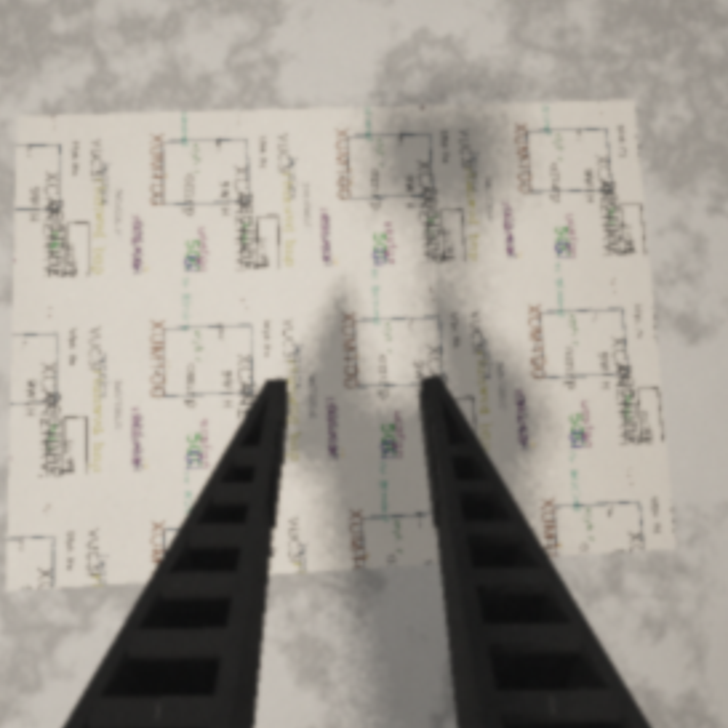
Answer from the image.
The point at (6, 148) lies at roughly 284 millimeters from the camera.
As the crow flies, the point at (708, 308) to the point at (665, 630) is 146 millimeters.
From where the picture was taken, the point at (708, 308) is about 309 millimeters away.
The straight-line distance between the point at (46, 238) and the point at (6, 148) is 47 millimeters.
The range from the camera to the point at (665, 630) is 326 millimeters.
